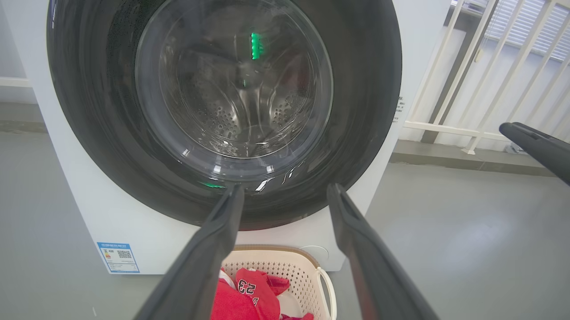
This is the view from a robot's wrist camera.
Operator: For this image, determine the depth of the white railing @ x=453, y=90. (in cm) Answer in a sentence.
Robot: From the lens, the white railing @ x=453, y=90 is about 141.5 centimetres away.
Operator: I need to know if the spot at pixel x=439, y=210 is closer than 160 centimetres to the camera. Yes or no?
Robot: yes
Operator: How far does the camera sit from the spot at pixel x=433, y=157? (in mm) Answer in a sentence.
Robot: Looking through the camera, the spot at pixel x=433, y=157 is about 1464 millimetres away.
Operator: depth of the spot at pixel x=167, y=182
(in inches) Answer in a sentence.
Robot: From the lens, the spot at pixel x=167, y=182 is about 14.5 inches away.
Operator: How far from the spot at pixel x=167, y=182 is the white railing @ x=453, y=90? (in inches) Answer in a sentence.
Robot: The white railing @ x=453, y=90 and the spot at pixel x=167, y=182 sit about 70.0 inches from each other.
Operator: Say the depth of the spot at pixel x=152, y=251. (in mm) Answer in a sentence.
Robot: The z-distance from the camera to the spot at pixel x=152, y=251 is 488 millimetres.
